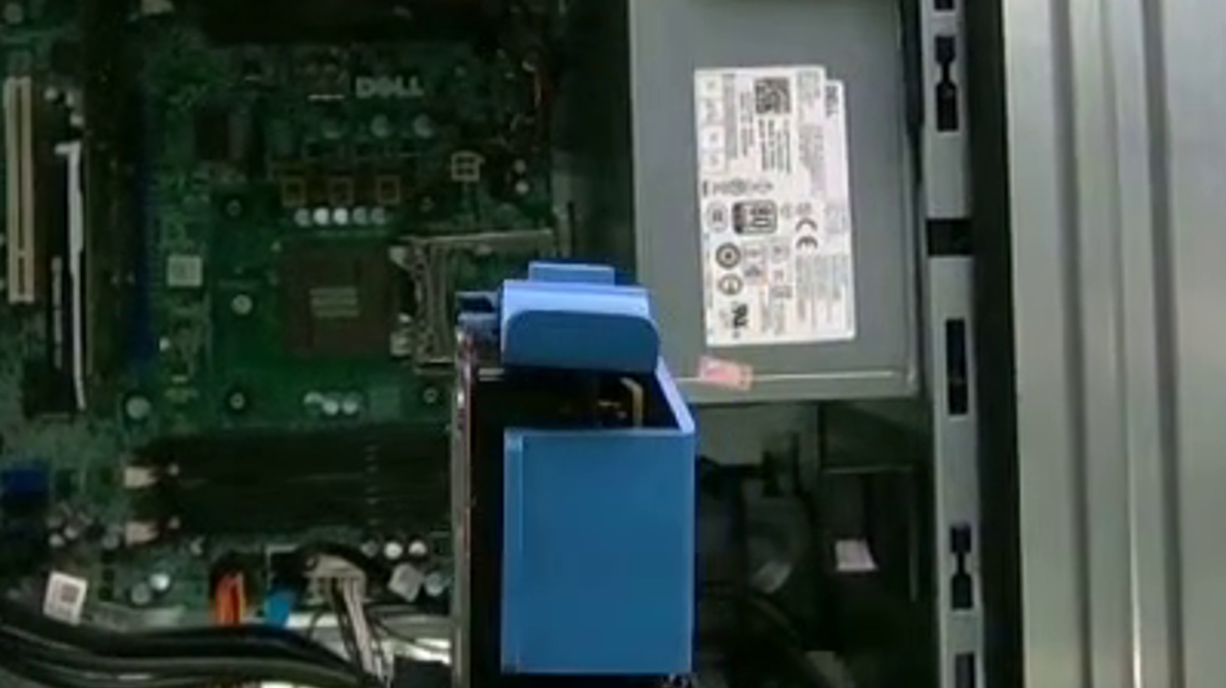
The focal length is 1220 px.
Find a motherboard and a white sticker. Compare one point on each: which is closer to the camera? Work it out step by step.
Motherboard: pixel (210, 225), depth ~ 47.3 cm
White sticker: pixel (775, 238), depth ~ 34.1 cm
Comparison: 34.1 < 47.3
Closer to the camera: white sticker
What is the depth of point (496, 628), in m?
0.133
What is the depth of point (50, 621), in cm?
39.7
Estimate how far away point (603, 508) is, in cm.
12.5
